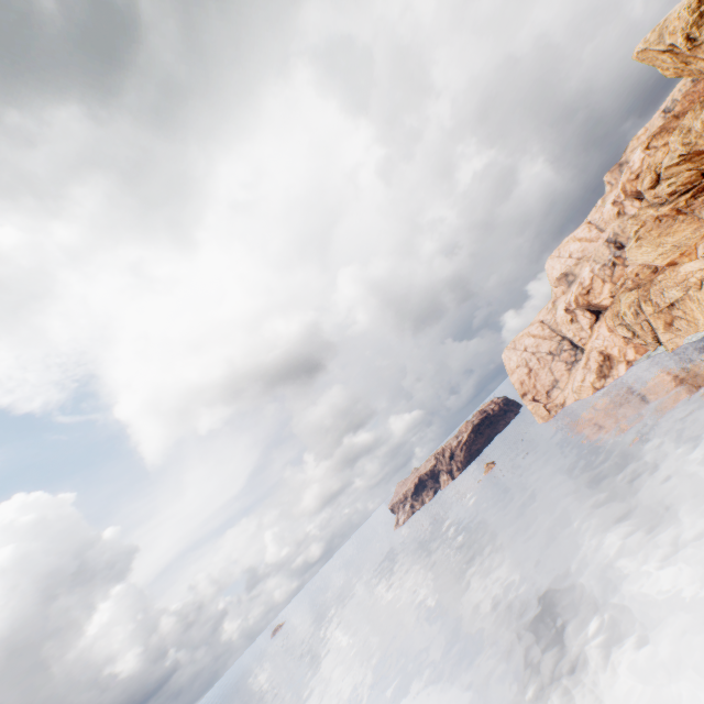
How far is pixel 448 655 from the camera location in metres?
59.2

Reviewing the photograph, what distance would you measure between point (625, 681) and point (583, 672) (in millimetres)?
5160

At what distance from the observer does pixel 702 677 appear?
27953mm

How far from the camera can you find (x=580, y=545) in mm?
53812

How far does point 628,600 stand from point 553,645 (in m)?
10.7

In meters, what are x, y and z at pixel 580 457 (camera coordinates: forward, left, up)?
(78.88, -51.15, -23.54)

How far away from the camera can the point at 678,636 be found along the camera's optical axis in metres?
31.8

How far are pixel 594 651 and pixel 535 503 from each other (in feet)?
145

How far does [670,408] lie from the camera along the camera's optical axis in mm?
63969

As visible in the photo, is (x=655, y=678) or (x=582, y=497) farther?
(x=582, y=497)

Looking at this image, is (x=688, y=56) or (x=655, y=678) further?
(x=688, y=56)

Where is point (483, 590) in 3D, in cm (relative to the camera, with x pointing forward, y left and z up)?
(6694, -2500, -4529)

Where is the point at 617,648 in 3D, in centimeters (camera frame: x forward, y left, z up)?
(3562, -2689, -3000)

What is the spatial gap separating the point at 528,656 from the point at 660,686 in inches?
720

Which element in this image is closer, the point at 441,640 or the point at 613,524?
the point at 613,524

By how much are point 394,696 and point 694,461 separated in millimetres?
62502

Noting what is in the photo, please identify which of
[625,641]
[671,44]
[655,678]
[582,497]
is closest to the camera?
[655,678]

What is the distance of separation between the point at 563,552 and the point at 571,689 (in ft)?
73.8

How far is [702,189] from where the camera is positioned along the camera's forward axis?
72.6 meters

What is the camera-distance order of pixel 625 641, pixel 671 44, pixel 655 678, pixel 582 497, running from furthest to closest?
pixel 582 497 > pixel 671 44 > pixel 625 641 > pixel 655 678

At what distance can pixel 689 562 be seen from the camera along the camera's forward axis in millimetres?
36750

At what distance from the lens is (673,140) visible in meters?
67.4

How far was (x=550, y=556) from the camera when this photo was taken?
57906 millimetres
